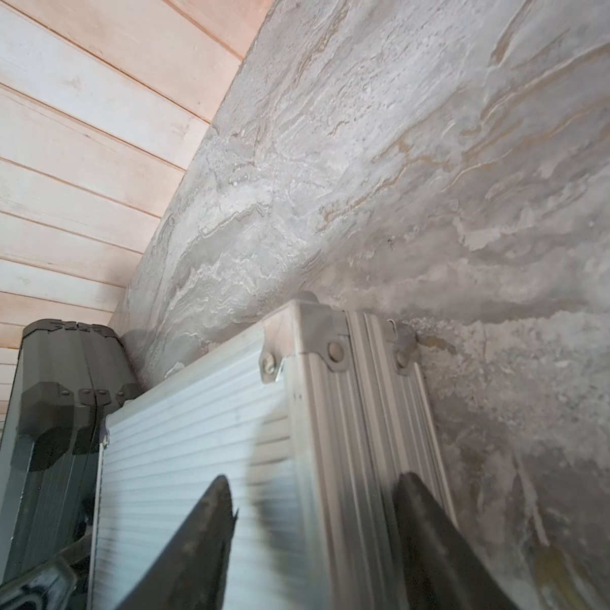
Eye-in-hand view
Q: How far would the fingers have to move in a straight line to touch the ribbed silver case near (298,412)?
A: That's about 0.024m.
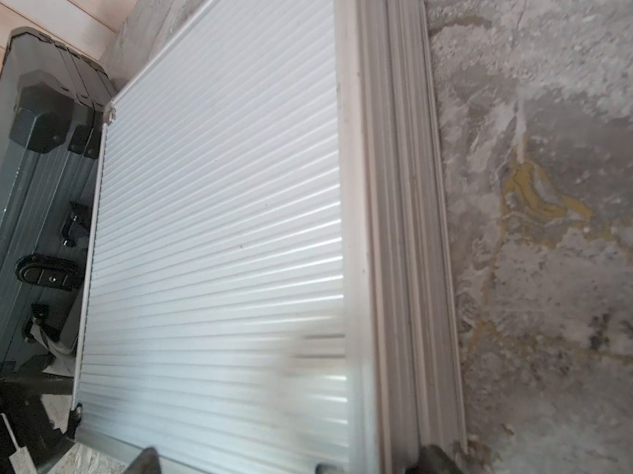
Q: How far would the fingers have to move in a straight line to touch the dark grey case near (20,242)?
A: That's about 0.361m.
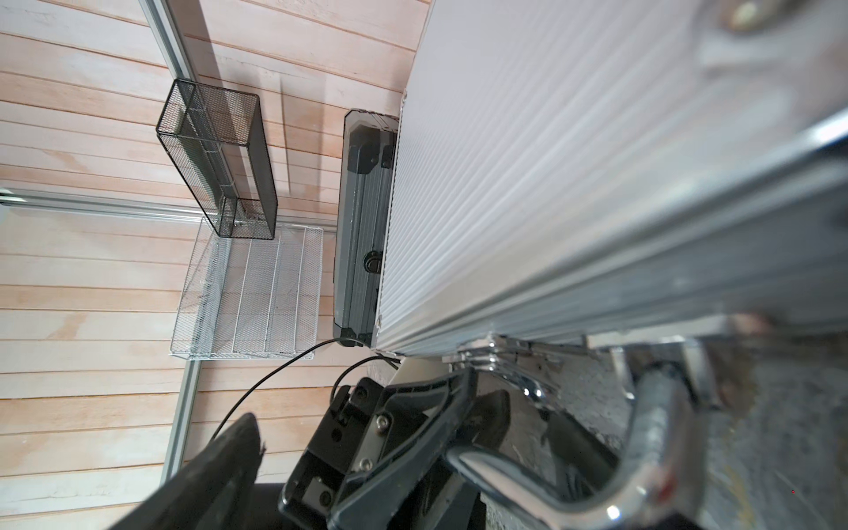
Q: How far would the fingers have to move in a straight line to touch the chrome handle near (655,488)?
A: That's about 0.062m.
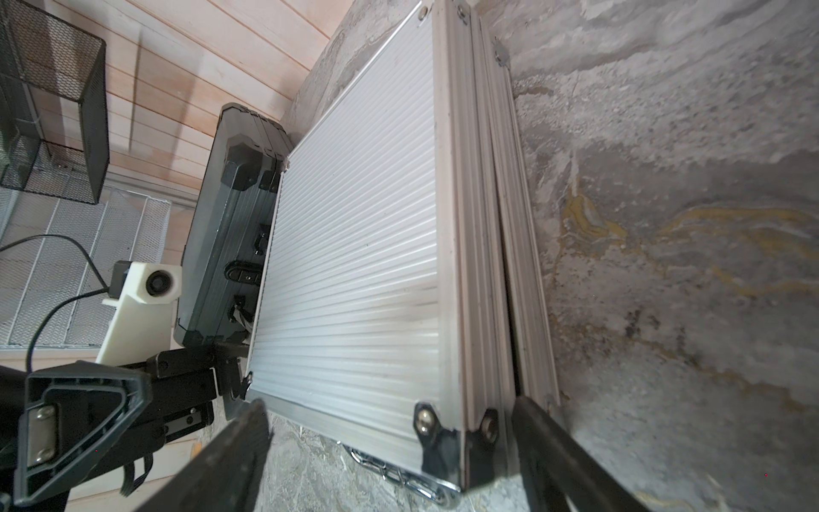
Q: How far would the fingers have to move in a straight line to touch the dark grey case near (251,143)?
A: That's about 0.356m.
